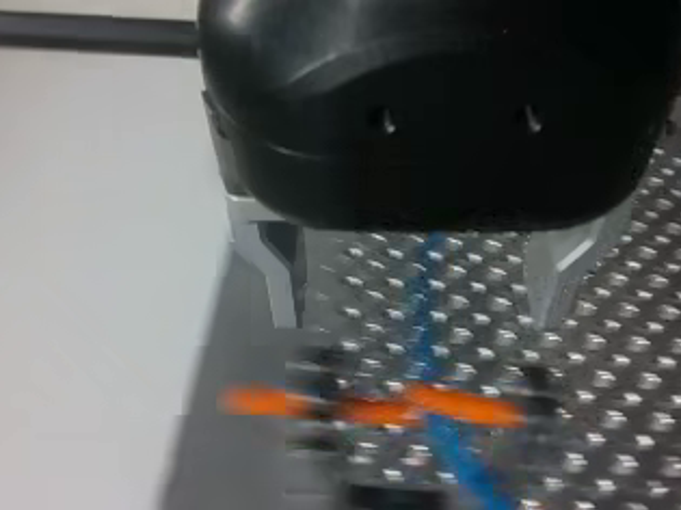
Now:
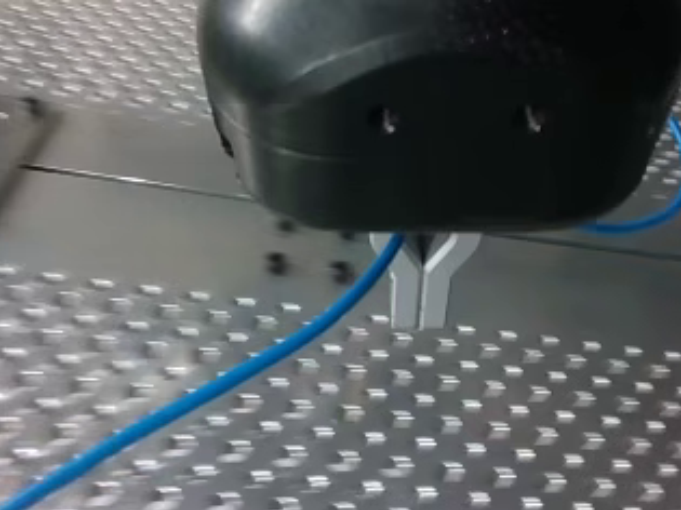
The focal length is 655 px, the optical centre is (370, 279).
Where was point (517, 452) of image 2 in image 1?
out of view
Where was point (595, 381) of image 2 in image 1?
out of view
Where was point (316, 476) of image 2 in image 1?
out of view
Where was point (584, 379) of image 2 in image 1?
out of view
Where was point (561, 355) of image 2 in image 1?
out of view
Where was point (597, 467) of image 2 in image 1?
out of view
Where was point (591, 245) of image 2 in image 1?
out of view
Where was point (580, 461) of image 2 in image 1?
out of view
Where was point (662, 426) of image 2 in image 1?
out of view
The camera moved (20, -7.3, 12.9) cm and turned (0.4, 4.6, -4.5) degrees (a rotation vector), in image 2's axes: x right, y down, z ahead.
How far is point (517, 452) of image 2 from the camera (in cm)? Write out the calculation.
In image 1: out of view, so can't triangulate
Depth ≈ 25.6 cm
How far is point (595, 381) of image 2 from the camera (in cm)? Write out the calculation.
In image 1: out of view, so can't triangulate
Depth ≈ 28.8 cm
